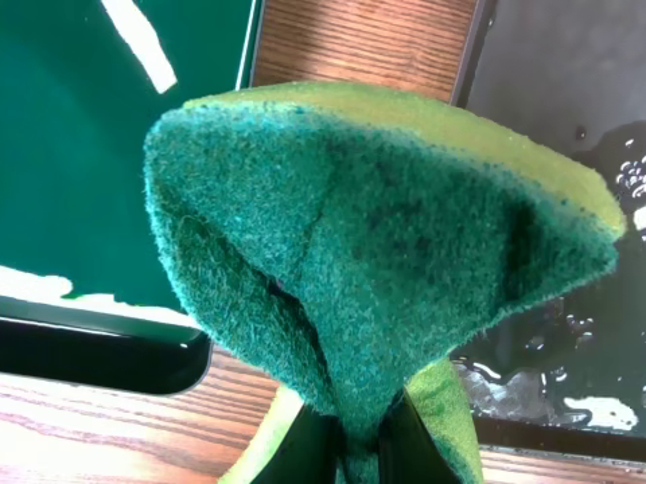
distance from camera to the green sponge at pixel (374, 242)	6.7 centimeters
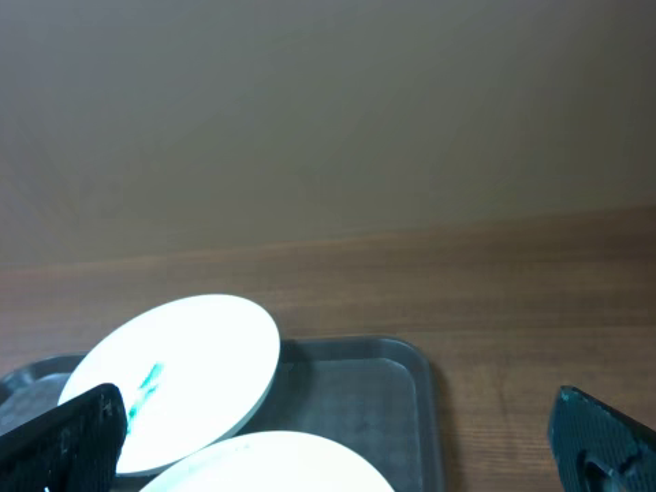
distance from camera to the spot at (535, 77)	51.8 centimeters
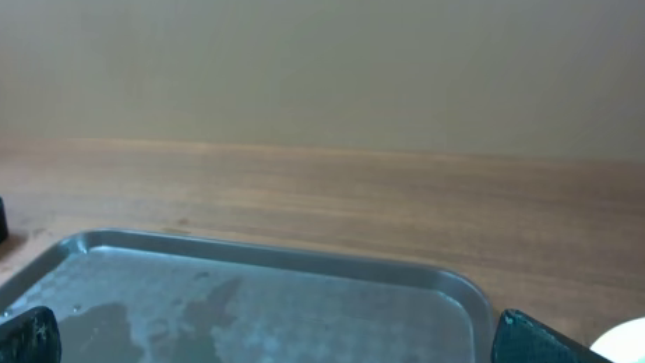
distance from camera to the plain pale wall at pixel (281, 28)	58.7 centimeters
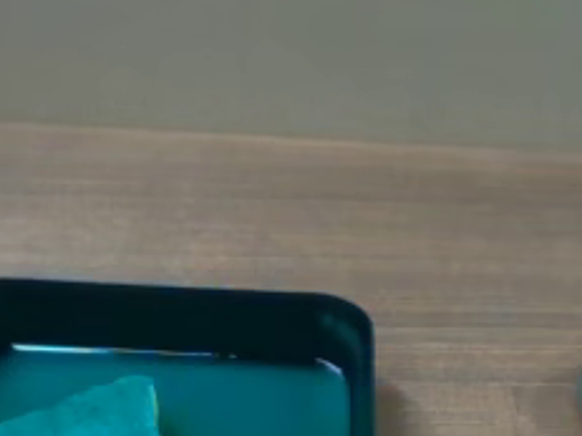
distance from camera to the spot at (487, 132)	61.0 centimeters
